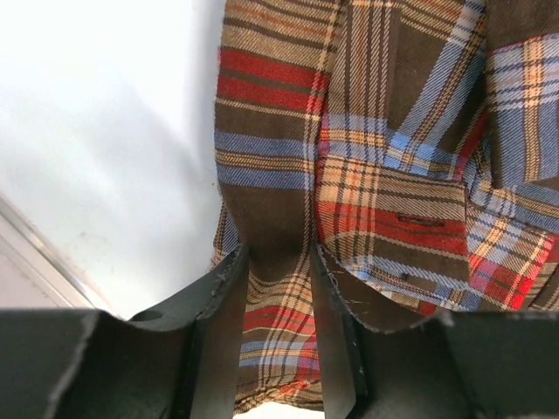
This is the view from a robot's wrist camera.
is the camera less than 36 cm away from the pale table at (105, 131)
Return a boolean.
Answer:
True
Work out how far the brown plaid shirt at (393, 131) is from the camera's viewpoint. A rough figure will do. Tell me briefly.
Answer:
Around 14 cm.
Give me the range from the camera to pixel (159, 140). A rough figure will do. Tell me briefly.
Answer:
The camera is 16 cm from pixel (159, 140).
Now find how far the pale table at (105, 131) is from the brown plaid shirt at (393, 131). A rough figure will do. Tell me briefly.
Answer:
Close to 13 cm.
depth of pixel (510, 295)
A rough figure will do. Tell me briefly.
Answer:
16 cm, roughly.
Is pixel (182, 224) located more distant from the camera compared to pixel (342, 133)? Return a boolean.
Answer:
True
Does pixel (473, 248) appear closer to the camera than pixel (430, 40) in this picture? Return a boolean.
Answer:
False
